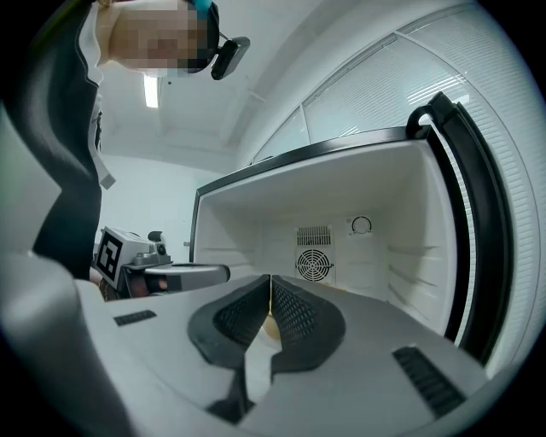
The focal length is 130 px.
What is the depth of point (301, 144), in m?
1.011
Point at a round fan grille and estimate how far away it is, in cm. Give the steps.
Pixel: (312, 264)
Endpoints: (302, 253), (325, 277)
Size in pixels = sqrt((325 - 302)**2 + (277 - 253)**2) = 33 px
Real size ~ 8.4 cm
Depth = focal length * real size / size in pixels = 130 * 8.4 / 33 = 33.1 cm
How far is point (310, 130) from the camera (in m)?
0.934
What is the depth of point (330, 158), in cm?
13.4
